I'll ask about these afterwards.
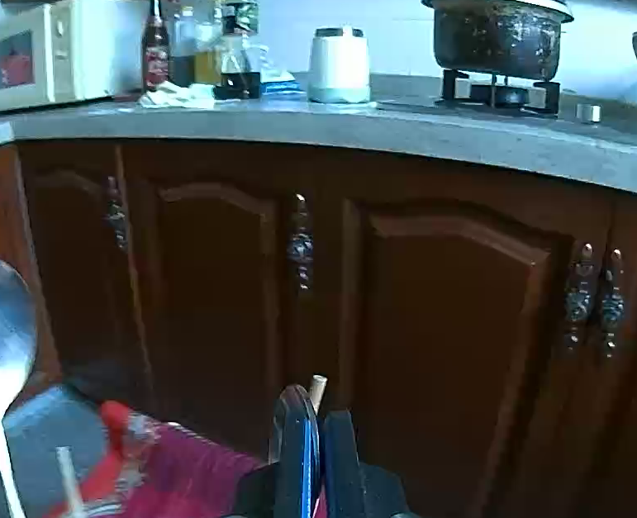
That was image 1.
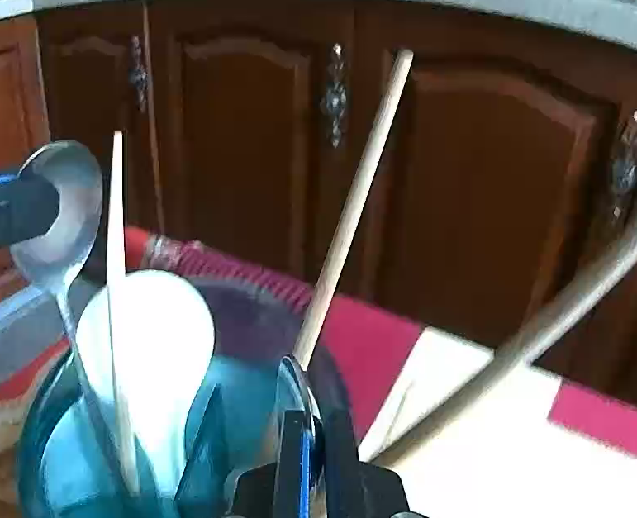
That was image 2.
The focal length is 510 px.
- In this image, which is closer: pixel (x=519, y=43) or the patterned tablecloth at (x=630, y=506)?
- The patterned tablecloth at (x=630, y=506)
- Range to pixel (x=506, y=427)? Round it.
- Roughly 0.27 meters
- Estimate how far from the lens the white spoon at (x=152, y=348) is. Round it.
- Roughly 0.18 meters
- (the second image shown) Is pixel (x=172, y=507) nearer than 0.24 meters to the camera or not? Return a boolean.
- True
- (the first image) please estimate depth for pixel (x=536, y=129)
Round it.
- Roughly 0.56 meters
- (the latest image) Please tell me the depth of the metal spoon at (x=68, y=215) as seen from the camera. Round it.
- Roughly 0.15 meters
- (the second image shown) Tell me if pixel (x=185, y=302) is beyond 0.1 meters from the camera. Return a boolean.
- True
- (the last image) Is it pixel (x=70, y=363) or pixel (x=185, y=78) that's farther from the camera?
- Pixel (x=185, y=78)
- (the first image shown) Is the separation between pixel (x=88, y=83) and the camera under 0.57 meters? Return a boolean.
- False
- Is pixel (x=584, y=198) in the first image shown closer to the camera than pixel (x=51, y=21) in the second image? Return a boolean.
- True
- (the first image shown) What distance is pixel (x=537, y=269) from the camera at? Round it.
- Roughly 0.60 meters
